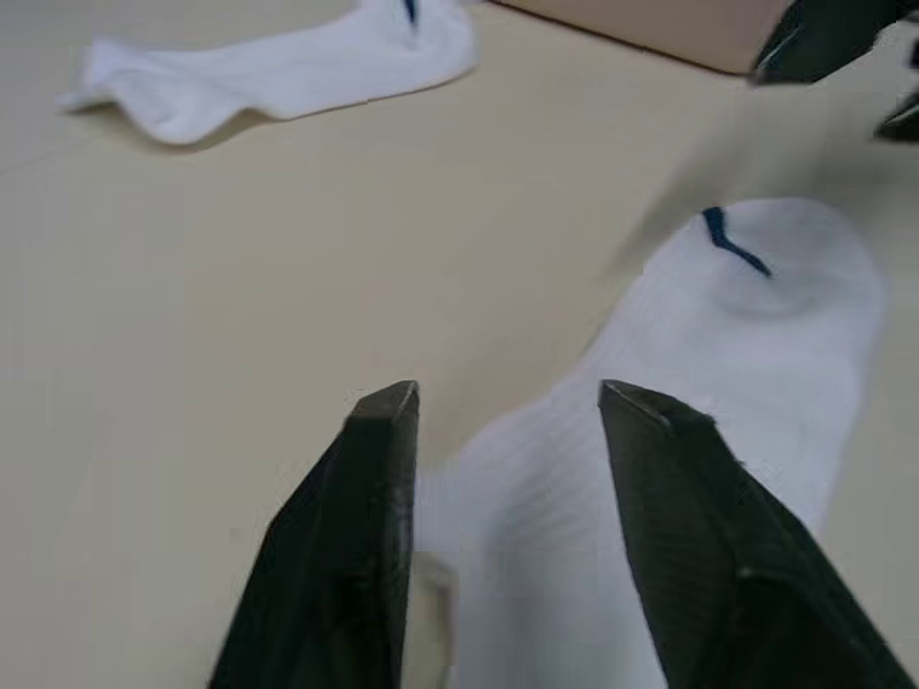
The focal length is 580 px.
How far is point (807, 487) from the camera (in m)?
0.161
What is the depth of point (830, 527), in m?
0.153
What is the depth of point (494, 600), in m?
0.137
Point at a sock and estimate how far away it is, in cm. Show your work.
Pixel: (375, 53)
Edge pixels: (59, 102), (474, 43)
Size in the image = sqrt((474 - 59)**2 + (102 - 43)**2) = 419 px
Actual size ~ 23.6 cm
Distance from the camera = focal length * actual size / size in the image = 580 * 23.6 / 419 = 32.7 cm
